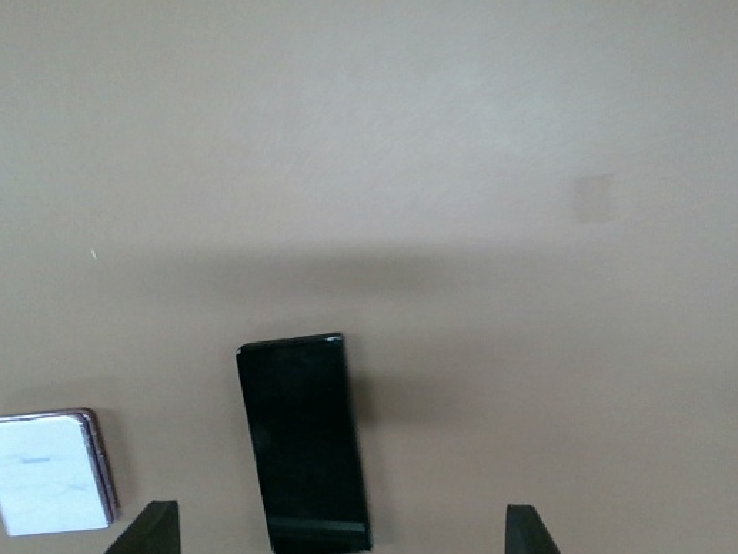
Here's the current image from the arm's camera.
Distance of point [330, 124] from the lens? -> 34.3 cm
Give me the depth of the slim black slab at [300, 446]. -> 36.9 cm
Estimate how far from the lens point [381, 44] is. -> 33.5 cm
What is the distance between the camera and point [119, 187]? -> 35.3 cm
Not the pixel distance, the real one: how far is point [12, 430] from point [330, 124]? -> 29.1 cm
